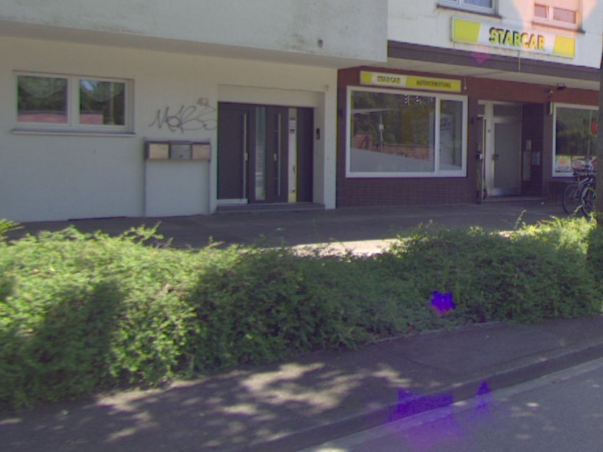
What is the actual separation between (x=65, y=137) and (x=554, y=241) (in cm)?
929

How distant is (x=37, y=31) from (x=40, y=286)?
8370mm

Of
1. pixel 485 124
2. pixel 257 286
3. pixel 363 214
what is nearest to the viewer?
pixel 257 286

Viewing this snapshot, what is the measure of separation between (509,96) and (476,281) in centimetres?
1339

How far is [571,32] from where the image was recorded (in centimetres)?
1768

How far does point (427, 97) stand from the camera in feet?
67.1

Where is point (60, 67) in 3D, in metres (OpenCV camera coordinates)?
(-4.12, -2.70, 14.26)

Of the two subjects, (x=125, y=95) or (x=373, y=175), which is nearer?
(x=125, y=95)

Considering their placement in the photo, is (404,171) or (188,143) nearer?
(188,143)

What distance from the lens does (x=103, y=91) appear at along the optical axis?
48.9 ft

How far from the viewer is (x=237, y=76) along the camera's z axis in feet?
51.7

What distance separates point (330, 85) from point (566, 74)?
19.4 feet

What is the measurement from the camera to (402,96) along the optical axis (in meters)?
21.3

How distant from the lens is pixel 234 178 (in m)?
16.4

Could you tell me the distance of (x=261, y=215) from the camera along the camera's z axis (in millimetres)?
15581

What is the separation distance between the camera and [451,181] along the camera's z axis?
739 inches

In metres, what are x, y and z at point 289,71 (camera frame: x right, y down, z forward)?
(-0.24, -3.14, 16.29)

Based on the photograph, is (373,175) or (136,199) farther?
(373,175)

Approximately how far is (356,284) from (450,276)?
0.98 metres

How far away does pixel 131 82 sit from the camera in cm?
1498

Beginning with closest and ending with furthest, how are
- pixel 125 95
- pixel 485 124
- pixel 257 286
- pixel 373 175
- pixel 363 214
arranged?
pixel 257 286 < pixel 125 95 < pixel 363 214 < pixel 373 175 < pixel 485 124

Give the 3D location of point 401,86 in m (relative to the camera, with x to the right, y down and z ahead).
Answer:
(2.31, -3.14, 17.61)

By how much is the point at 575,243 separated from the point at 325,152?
30.6 ft
